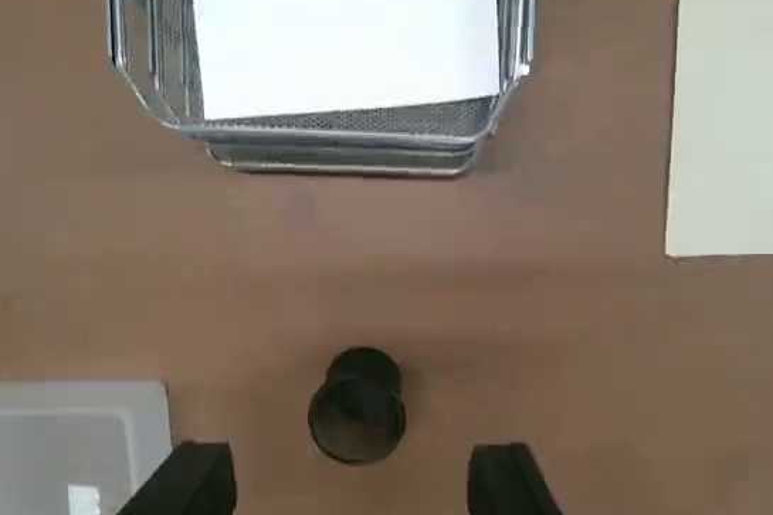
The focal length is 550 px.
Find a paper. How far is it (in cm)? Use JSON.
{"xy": [315, 21], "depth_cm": 37.9}
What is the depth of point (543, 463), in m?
0.61
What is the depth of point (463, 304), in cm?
57.9
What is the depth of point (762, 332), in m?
0.58
